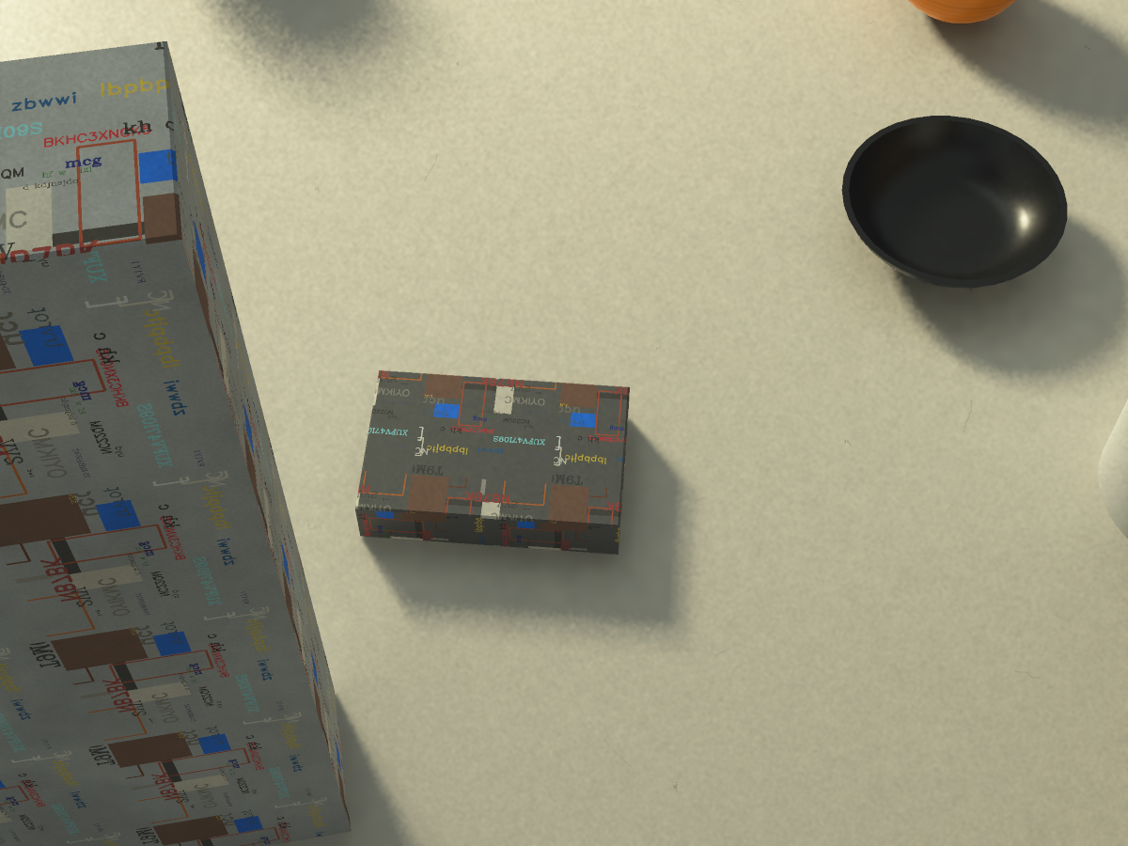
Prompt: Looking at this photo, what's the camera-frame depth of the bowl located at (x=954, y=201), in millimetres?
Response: 749

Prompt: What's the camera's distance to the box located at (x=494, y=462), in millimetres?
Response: 652

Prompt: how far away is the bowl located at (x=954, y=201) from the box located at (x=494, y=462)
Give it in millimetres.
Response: 247

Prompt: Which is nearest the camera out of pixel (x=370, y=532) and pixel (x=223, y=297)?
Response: pixel (x=223, y=297)

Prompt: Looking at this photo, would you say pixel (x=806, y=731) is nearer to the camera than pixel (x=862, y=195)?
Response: Yes.

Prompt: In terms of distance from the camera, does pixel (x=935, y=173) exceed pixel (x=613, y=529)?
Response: Yes.

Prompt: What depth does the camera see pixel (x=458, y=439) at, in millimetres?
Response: 658

